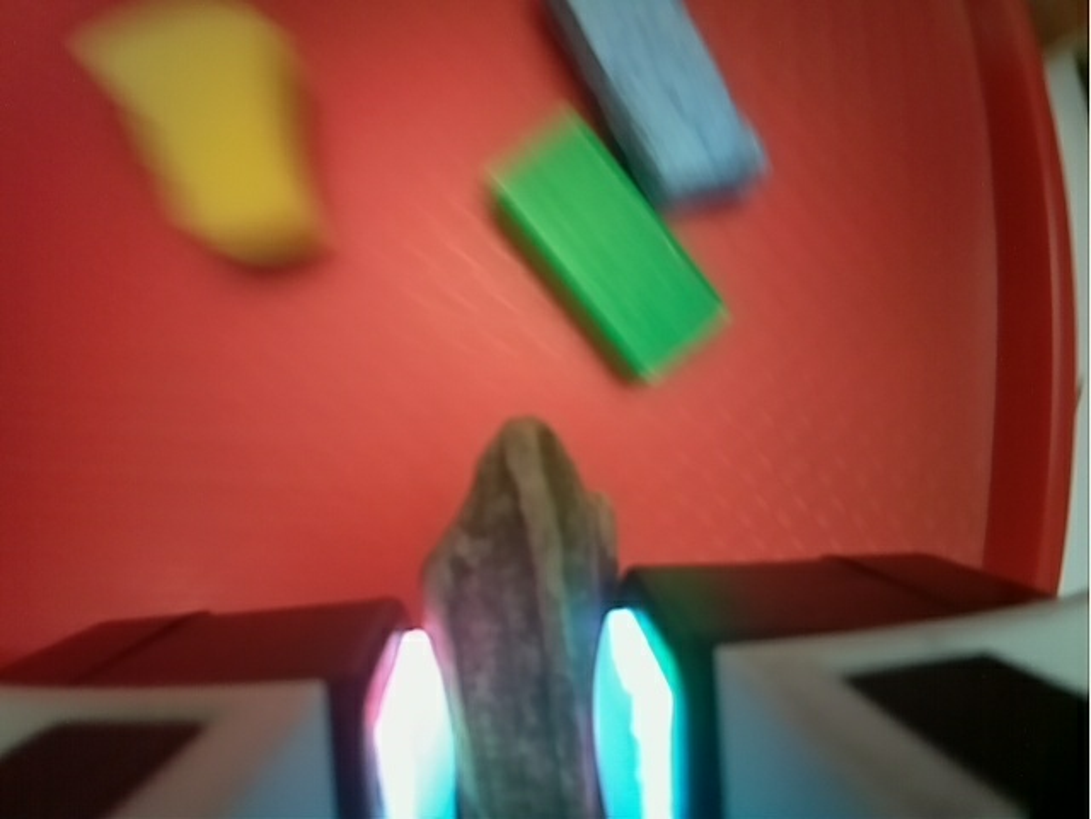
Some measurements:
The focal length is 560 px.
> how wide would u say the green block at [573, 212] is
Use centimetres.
approx. 3.0 cm
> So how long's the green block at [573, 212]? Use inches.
approx. 2.4 in
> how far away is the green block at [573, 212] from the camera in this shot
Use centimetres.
approx. 13.3 cm
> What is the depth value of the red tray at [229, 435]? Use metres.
approx. 0.147 m
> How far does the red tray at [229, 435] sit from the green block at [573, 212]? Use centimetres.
approx. 10.6 cm
